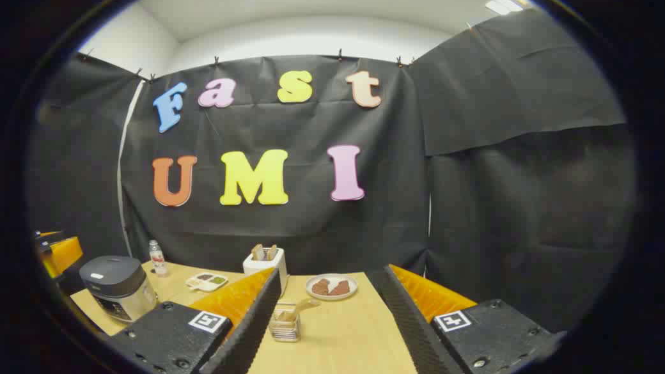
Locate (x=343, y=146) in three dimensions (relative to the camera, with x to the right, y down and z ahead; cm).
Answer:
(5.8, -23.7, 102.7)

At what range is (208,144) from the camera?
37.46 inches

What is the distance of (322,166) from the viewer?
3.323 ft

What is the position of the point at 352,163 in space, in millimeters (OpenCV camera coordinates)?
(101, -134, 1016)

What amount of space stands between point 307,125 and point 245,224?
66.7cm

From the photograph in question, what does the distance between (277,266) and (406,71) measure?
58.24 inches

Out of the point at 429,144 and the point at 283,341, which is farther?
the point at 429,144

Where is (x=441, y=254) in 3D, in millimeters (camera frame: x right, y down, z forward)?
(570, 397, 906)

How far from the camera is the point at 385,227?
1.02 m

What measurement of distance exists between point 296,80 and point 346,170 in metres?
0.70

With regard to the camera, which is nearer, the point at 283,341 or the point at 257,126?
the point at 283,341

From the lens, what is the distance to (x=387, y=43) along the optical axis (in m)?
1.20

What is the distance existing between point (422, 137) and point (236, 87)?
1.14 metres

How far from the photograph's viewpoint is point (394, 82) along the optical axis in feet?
3.58

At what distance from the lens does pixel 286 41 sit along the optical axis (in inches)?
43.38

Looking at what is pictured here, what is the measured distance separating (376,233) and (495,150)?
73.5 cm

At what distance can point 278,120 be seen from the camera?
3.387ft

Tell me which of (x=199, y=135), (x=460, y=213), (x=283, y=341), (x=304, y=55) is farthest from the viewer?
(x=304, y=55)

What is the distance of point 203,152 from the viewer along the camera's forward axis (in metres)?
0.94

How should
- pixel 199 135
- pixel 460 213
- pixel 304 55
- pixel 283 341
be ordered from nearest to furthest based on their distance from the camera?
pixel 283 341
pixel 460 213
pixel 199 135
pixel 304 55

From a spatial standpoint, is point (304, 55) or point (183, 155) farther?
point (304, 55)

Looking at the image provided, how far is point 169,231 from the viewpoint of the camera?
841mm

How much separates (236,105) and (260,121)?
19.5cm
